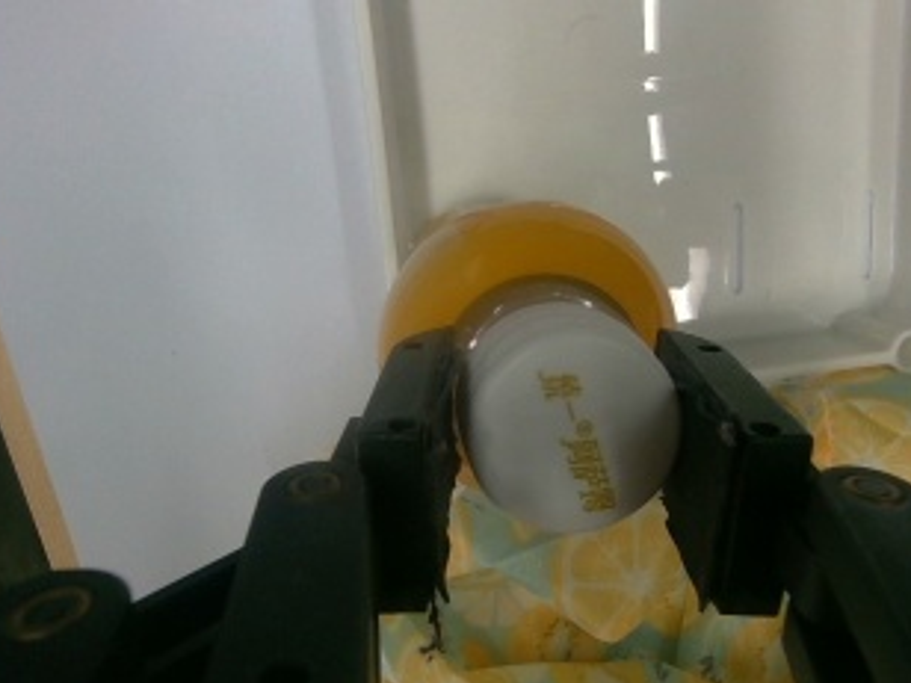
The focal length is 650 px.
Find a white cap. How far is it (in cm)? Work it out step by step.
Location: (566, 391)
Edge pixels: (462, 416), (678, 416)
Apparent size = 678 − 462 = 216 px
Actual size ≈ 3.1 cm
Depth = focal length × actual size ÷ apparent size = 650 × 3.1 ÷ 216 = 9.3 cm
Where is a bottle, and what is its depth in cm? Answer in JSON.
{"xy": [527, 273], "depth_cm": 12.6}
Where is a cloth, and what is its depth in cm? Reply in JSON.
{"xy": [530, 657], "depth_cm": 26.9}
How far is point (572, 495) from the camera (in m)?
0.091
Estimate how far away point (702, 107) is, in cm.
23.7
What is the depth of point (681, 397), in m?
0.093
